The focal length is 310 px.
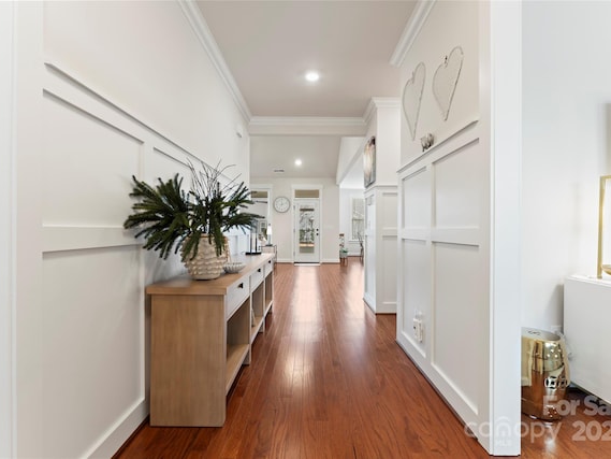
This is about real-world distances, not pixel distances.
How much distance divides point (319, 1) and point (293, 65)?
0.86 meters

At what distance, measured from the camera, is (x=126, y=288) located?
1.41 metres

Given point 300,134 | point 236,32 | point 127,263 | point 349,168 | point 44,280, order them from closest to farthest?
point 44,280
point 127,263
point 236,32
point 300,134
point 349,168

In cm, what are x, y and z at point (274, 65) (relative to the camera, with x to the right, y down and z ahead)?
(-29, -154, 289)

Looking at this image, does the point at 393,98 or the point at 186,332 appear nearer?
the point at 186,332

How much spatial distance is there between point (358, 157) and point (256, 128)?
254cm

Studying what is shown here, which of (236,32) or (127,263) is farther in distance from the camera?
(236,32)

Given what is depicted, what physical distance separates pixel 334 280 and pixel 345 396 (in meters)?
4.26

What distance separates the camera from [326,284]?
18.2ft

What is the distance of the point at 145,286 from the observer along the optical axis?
1.56m

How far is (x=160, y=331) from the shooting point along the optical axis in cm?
152

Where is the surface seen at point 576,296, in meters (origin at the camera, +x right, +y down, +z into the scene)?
(1.60, 0.39, 1.80)

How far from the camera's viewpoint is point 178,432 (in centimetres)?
148

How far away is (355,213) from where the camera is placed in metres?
10.7

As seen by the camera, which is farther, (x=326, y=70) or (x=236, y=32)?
(x=326, y=70)

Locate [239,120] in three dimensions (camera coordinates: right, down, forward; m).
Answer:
(-0.81, -1.35, 3.85)

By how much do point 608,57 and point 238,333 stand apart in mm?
3034

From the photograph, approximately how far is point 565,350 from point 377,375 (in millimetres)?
1056

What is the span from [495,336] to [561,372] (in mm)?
584

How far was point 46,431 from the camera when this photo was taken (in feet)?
3.21

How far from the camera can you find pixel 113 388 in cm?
132

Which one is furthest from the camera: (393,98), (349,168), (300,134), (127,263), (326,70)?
(349,168)

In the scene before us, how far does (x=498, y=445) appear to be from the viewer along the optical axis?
133 centimetres
